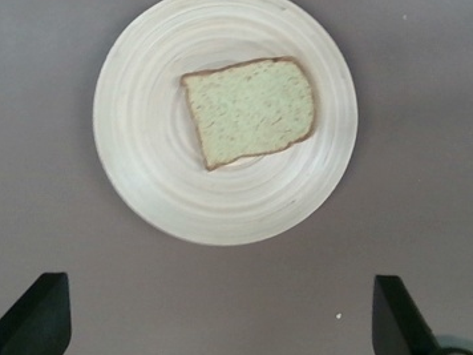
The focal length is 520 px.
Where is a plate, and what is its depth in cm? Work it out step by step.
Pixel: (213, 25)
Opposite edges: (93, 115), (356, 115)
Size in the image = 356 - 93 = 263 px
Actual size ≈ 30.3 cm
Depth = focal length × actual size / size in the image = 520 × 30.3 / 263 = 59.9 cm
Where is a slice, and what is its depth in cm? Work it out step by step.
Pixel: (254, 105)
Opposite edges: (194, 123), (311, 91)
Size in the image = √((311 - 194)² + (123 - 91)²) = 121 px
Actual size ≈ 14.0 cm
Depth = focal length × actual size / size in the image = 520 × 14.0 / 121 = 60.2 cm
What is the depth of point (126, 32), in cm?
57.6
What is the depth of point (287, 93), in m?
0.59
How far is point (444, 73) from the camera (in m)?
0.64
